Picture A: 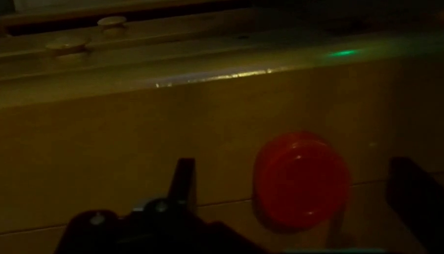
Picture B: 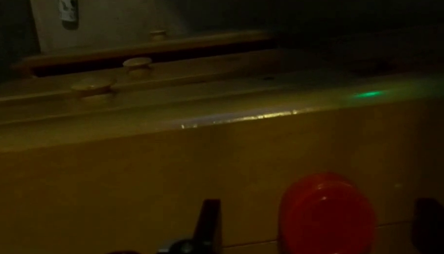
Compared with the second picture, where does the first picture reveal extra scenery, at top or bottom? bottom
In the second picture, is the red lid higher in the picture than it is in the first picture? no
